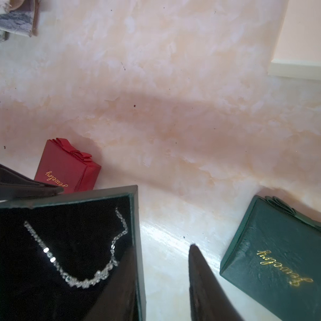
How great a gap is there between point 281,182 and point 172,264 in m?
0.153

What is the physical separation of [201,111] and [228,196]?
3.83 inches

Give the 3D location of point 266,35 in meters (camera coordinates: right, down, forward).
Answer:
(0.116, -0.127, 0.193)

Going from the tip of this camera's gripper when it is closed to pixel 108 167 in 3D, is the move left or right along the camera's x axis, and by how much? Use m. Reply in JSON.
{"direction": "left", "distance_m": 0.075}

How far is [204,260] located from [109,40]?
0.298 metres

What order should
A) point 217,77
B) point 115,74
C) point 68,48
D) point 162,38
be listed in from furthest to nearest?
point 68,48 > point 115,74 > point 162,38 > point 217,77

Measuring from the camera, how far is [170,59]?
0.232 m

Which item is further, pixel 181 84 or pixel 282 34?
pixel 181 84

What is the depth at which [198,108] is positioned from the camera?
218mm

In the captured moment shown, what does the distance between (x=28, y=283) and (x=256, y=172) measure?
0.207 metres

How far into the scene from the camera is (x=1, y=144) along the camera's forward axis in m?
0.355

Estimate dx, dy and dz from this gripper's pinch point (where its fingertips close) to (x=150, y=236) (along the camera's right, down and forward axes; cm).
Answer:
(-1.3, 4.3, 13.8)

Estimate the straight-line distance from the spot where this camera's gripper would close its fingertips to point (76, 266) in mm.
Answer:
52

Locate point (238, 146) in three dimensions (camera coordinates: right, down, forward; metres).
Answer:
(0.087, -0.015, 0.201)

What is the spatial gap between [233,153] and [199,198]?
62 millimetres

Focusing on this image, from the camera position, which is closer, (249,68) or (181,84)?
(249,68)

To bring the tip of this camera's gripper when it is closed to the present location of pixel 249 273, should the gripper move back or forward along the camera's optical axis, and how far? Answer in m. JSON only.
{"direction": "forward", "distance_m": 0.080}

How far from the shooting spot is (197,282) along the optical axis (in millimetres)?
78

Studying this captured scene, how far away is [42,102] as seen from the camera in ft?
1.041

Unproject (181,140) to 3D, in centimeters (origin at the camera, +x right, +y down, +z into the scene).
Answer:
(2.7, -2.3, 22.4)

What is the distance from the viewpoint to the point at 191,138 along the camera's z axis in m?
0.219

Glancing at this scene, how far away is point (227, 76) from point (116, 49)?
0.548ft

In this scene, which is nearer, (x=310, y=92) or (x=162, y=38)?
(x=310, y=92)

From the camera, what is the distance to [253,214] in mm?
177

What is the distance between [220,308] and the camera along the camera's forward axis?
62 mm

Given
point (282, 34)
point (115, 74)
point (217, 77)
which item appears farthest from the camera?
point (115, 74)

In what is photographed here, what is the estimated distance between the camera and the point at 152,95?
0.240m
